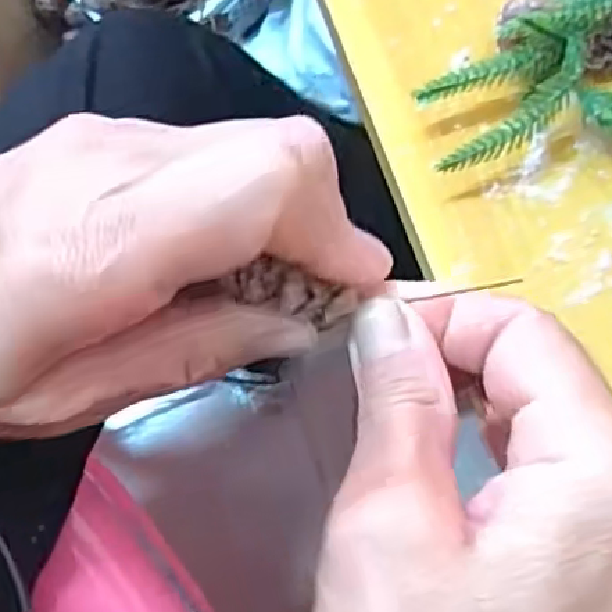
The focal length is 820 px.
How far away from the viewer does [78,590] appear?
1.482 feet

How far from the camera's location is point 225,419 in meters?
0.784

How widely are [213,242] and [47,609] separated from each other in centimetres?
35.4

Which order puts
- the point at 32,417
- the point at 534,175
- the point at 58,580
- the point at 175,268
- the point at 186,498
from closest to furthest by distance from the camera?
1. the point at 175,268
2. the point at 32,417
3. the point at 534,175
4. the point at 58,580
5. the point at 186,498

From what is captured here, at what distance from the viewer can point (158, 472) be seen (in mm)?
778

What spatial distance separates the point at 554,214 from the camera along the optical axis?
290mm

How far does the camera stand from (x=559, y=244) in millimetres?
287

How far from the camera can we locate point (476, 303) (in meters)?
0.184

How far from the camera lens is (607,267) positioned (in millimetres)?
286

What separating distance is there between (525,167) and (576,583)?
0.628 feet

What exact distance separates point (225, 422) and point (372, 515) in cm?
65.3

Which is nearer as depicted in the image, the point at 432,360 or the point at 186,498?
the point at 432,360

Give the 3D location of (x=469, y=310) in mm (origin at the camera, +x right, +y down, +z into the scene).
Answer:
(37, 1, 183)

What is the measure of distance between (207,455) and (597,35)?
0.579m

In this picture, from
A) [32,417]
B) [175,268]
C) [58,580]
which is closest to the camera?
[175,268]

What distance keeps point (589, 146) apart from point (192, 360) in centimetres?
19.0

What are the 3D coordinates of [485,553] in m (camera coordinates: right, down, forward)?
(0.030, 0.041, 0.136)

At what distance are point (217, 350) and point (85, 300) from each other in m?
0.035

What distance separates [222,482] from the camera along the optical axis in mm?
776

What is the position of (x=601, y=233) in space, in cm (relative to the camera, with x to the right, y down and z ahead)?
(10.5, -2.6, 28.9)

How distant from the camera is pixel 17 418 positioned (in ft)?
0.567

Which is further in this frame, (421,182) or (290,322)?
(421,182)

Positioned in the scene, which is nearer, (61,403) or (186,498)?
(61,403)
